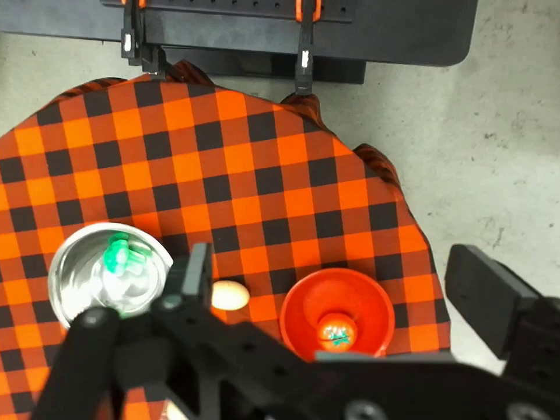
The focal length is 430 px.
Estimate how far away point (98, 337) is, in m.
0.101
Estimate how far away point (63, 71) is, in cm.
140.6
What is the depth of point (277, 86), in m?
1.320
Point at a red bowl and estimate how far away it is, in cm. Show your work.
Location: (336, 290)
Opposite edges: (279, 317), (392, 308)
Size in the image = √((392 − 279)² + (317 − 308)²) = 113 px
True size ≈ 16.3 cm
Distance = focal length × true size ÷ size in the image = 430 × 16.3 ÷ 113 = 62.0 cm
